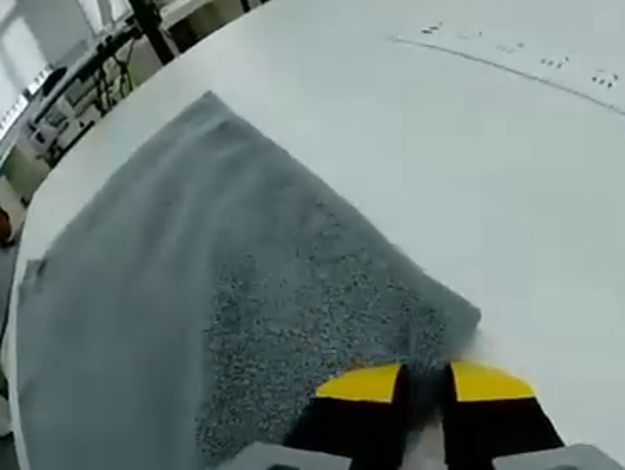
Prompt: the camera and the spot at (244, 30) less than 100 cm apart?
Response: Yes

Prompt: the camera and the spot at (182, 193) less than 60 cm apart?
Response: Yes

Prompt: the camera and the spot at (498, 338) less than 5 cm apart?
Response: No

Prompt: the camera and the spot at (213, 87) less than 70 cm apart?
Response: Yes

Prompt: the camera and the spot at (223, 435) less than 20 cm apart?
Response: Yes

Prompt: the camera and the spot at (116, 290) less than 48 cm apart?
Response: Yes

